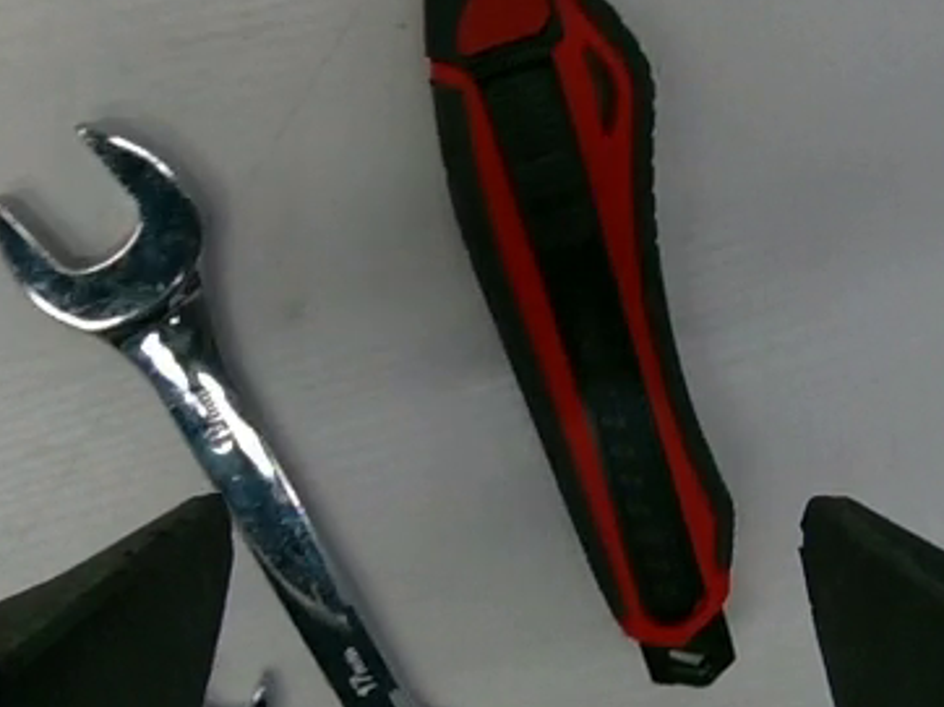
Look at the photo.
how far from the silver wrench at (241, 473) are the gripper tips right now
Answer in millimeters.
Roughly 85 millimeters.

